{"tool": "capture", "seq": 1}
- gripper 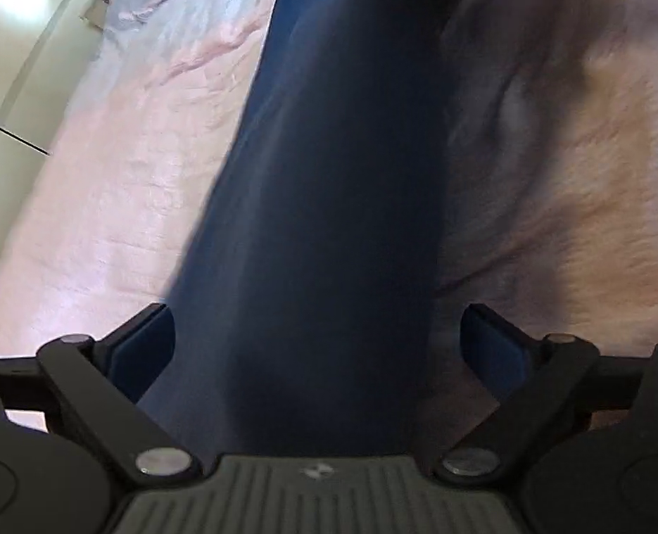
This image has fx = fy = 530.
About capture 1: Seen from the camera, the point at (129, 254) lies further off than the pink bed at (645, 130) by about 33 centimeters.
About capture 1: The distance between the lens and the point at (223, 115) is 43 centimeters.
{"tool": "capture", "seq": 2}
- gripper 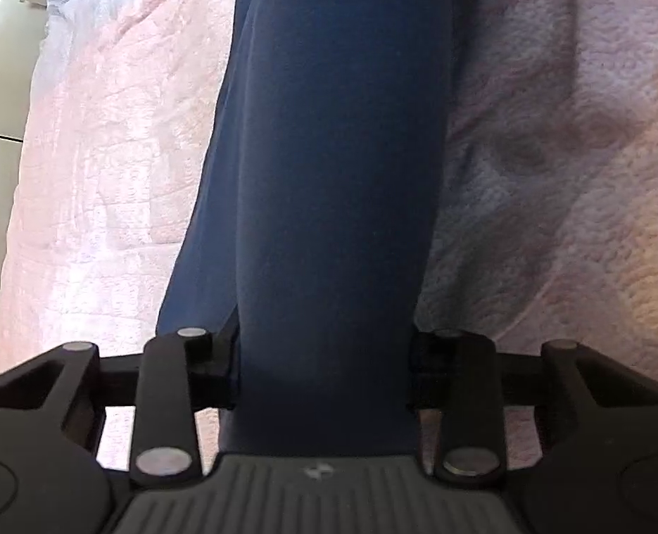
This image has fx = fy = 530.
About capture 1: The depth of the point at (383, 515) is 6 centimeters.
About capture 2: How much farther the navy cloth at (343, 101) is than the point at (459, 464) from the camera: 4 centimeters.
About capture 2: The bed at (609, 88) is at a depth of 13 centimeters.
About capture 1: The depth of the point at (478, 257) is 18 centimeters.
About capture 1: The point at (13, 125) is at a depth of 166 centimeters.
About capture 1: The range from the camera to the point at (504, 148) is 18 centimeters.
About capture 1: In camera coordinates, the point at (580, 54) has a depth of 16 centimeters.
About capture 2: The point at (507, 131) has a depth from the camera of 16 centimeters.
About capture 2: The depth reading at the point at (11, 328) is 92 centimeters.
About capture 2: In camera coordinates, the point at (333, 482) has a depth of 6 centimeters.
